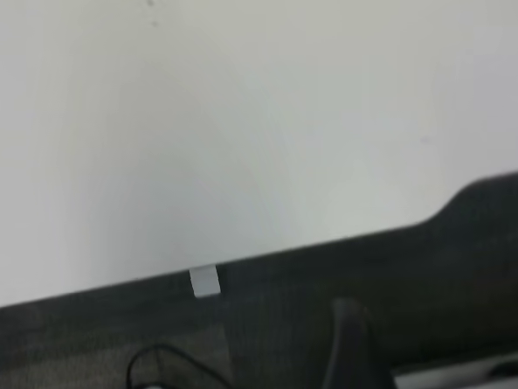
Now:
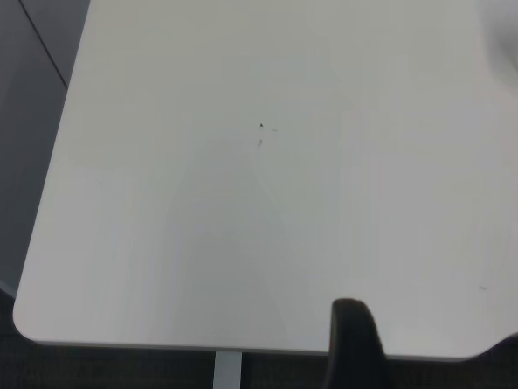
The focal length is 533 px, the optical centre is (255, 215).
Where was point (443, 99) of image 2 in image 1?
out of view
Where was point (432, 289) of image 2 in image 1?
[377, 158]
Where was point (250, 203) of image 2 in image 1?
[164, 105]
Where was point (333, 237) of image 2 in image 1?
[263, 124]
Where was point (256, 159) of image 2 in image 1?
[157, 49]
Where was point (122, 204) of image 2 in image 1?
[19, 138]
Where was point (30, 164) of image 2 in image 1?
out of view
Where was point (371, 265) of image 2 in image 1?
[310, 146]
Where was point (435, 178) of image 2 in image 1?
[362, 28]
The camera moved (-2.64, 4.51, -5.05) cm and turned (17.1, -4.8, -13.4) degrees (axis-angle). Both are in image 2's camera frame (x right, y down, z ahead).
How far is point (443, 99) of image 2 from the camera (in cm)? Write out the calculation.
Match in image 1: out of view, so can't triangulate
Depth by eye: about 56.8 cm
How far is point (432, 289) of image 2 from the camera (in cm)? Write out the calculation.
Match in image 1: (377, 158)
Lens distortion: small
With the camera's turn undone = (377, 158) rotated by (-17.1, 4.8, 13.4) degrees = (419, 355)
Parallax in y = 355 - 289 = 66 px
Pixels from centre = 355 - 215 = 140 px
Depth = (focal length * move down - pixels from centre * move ahead) / parallax = (533 * 4.51 - 140 * (-5.05)) / 66 = (2403.83 - (-707)) / 66 = 3110.83 / 66 = 47.1 cm
